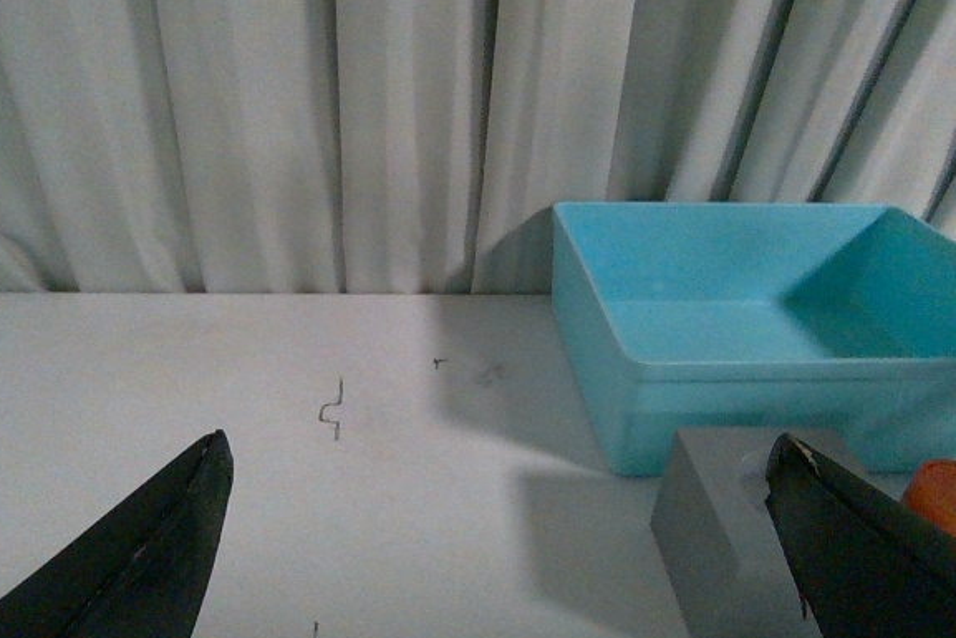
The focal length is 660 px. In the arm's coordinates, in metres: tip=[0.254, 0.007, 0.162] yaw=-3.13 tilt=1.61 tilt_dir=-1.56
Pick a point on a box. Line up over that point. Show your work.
Box: pixel (711, 524)
Where the gripper would land: below the picture
Offset right in the picture: about 0.139 m
Offset up in the picture: about 0.152 m
Picture right, in the arm's axes = (cos(yaw), sin(yaw)) = (cos(-3.13), sin(-3.13)) = (-1.000, -0.012)
Picture up, in the arm's axes = (-sin(yaw), cos(yaw)) = (0.012, -1.000)
Move = offset right * picture right + offset up * picture up = 0.139 * (-1.000, -0.012) + 0.152 * (0.012, -1.000) = (-0.137, -0.154) m
Goal = tip + move = (0.254, 0.007) + (-0.137, -0.154) = (0.117, -0.147) m
Length of the move = sqrt((-0.137)^2 + (-0.154)^2) = 0.206 m
Already lined up (within 0.02 m)? 0.206 >= 0.02, so no
